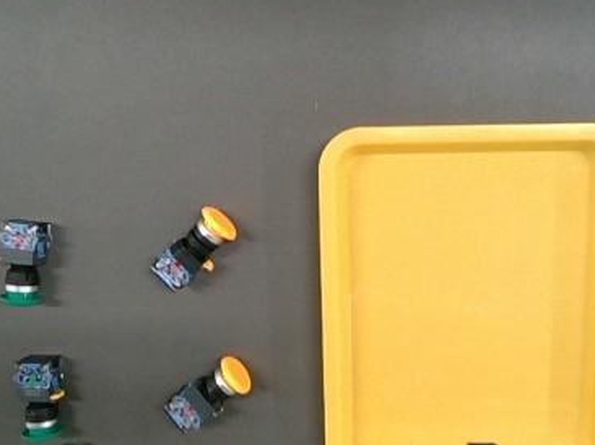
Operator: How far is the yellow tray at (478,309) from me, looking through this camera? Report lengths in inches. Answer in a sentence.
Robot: The yellow tray at (478,309) has a depth from the camera of 22.5 inches.
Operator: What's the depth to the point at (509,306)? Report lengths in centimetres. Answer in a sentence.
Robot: The point at (509,306) lies at roughly 57.0 centimetres from the camera.
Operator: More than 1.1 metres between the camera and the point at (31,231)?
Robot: No
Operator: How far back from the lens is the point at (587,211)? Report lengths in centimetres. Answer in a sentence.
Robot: The point at (587,211) sits 55.4 centimetres from the camera.
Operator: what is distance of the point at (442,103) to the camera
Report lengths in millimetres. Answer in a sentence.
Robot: The camera is separated from the point at (442,103) by 556 millimetres.
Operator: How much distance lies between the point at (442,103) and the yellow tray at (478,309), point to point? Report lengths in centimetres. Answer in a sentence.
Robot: The actual distance between the point at (442,103) and the yellow tray at (478,309) is close to 19.0 centimetres.
